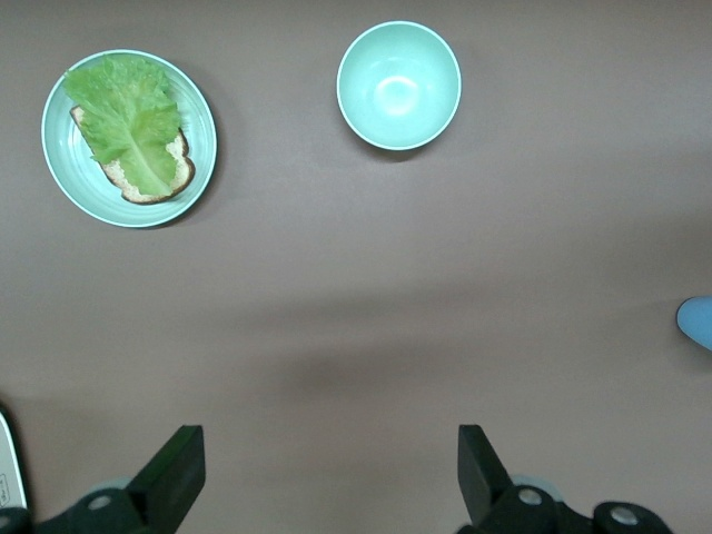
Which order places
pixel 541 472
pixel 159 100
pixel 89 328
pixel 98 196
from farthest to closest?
1. pixel 541 472
2. pixel 89 328
3. pixel 98 196
4. pixel 159 100

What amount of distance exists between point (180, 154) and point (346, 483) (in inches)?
18.73

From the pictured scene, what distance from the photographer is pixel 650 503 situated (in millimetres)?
598

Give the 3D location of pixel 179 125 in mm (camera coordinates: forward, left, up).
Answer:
(510, 214, 175)

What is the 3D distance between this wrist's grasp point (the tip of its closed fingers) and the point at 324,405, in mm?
422

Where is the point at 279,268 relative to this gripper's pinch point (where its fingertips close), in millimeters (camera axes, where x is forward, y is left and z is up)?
(378, 90, 66)

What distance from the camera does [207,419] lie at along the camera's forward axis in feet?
1.87

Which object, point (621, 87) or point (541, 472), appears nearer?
point (621, 87)

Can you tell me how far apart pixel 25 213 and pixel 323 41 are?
1.380 ft

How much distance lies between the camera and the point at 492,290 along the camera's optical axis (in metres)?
0.55

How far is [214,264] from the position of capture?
54.0 centimetres

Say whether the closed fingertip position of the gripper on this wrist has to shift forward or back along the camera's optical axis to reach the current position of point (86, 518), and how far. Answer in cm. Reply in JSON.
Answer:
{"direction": "back", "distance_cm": 6.6}

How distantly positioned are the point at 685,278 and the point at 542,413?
254 millimetres

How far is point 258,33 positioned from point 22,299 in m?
0.44

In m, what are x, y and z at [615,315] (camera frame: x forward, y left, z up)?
(0.558, -0.334, -0.057)

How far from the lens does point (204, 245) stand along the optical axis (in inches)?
21.13

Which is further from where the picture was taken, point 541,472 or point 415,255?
point 541,472

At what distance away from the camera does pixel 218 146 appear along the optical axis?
0.52 meters

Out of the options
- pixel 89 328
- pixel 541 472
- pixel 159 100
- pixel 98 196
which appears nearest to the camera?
pixel 159 100

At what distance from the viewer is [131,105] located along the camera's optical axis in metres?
0.48

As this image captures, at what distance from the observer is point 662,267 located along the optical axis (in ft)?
1.80

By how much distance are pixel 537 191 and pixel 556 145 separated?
0.198 ft

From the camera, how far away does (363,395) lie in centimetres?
56.7

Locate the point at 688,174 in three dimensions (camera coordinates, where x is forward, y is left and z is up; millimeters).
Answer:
(534, -410, 122)

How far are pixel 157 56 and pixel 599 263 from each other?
1.964 feet

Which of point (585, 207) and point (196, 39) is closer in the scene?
point (196, 39)

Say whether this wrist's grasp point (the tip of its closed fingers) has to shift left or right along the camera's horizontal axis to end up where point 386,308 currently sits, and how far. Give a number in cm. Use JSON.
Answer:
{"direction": "right", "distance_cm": 4.5}
